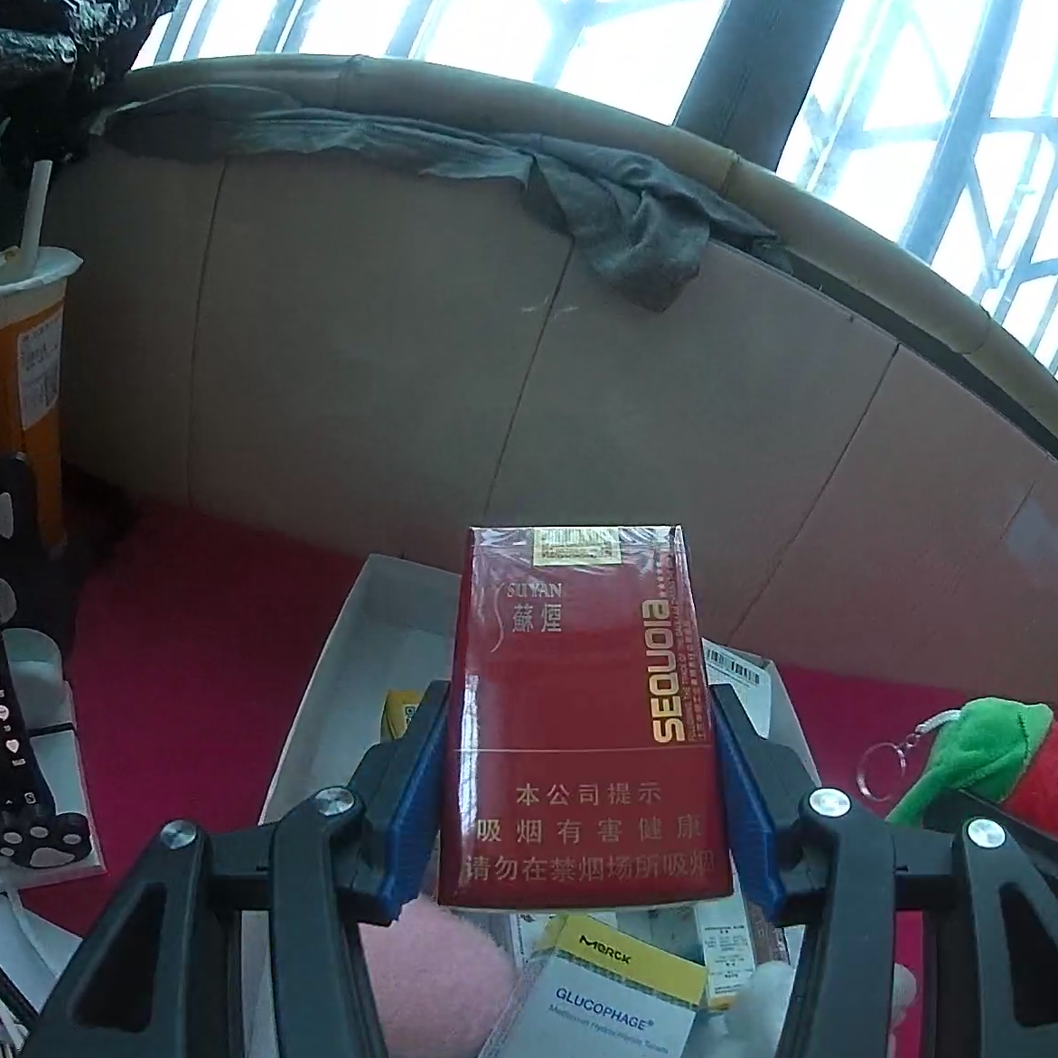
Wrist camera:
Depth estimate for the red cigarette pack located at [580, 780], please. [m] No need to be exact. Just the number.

0.10

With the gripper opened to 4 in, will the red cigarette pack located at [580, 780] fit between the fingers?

Yes.

